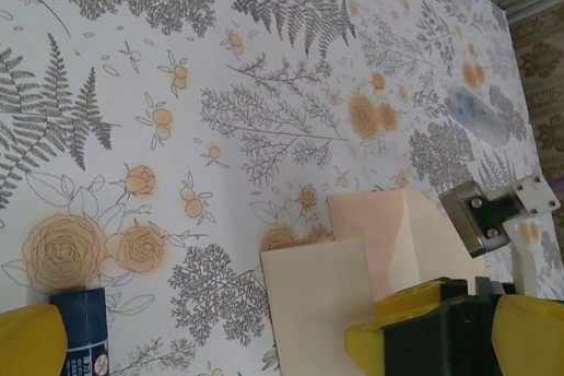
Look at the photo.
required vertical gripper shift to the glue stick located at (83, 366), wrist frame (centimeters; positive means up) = -9.2
